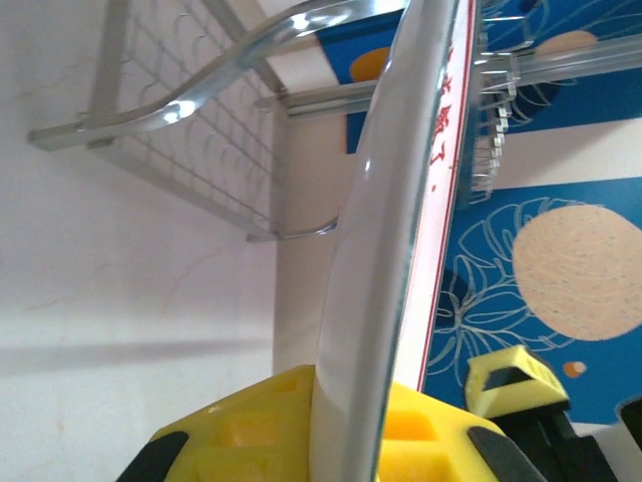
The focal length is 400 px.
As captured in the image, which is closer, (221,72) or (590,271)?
(221,72)

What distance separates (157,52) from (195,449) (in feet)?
1.569

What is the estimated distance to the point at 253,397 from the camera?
76 millimetres

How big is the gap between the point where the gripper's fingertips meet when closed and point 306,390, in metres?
0.017

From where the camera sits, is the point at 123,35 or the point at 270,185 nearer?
the point at 123,35

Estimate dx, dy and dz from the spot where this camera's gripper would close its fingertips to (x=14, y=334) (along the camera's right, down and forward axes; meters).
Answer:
(-0.245, 0.040, 0.216)

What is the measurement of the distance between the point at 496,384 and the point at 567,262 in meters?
0.592

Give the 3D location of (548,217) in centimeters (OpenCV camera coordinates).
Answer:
(41.9, -4.2, 72.4)

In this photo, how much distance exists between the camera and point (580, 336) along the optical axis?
0.671 metres

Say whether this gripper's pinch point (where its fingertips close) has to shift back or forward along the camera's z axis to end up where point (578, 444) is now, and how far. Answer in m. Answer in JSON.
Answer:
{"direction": "forward", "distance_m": 0.136}

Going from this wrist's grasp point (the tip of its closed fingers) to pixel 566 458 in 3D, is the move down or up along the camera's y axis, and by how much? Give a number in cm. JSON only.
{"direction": "down", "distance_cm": 9.2}

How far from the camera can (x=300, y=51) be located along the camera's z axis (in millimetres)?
749

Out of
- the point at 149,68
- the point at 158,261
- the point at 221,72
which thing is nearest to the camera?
the point at 221,72

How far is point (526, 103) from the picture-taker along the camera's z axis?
774mm

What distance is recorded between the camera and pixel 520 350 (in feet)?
0.749

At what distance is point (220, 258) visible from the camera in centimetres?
59.7

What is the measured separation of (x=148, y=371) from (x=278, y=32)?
377 mm

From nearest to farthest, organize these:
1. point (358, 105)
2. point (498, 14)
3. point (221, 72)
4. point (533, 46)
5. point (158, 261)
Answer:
point (221, 72) < point (158, 261) < point (498, 14) < point (533, 46) < point (358, 105)

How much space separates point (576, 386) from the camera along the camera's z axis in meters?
0.658

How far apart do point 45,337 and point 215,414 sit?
1.131 feet

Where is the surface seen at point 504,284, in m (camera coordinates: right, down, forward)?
(0.336, 0.082, 0.724)

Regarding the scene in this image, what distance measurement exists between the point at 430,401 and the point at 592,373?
0.751 meters

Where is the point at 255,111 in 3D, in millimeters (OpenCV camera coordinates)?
(-110, -213, 653)

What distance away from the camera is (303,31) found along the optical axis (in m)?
0.279

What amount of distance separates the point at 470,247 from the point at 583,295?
20.3 centimetres

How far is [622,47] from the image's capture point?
705 millimetres

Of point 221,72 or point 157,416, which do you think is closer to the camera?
point 221,72
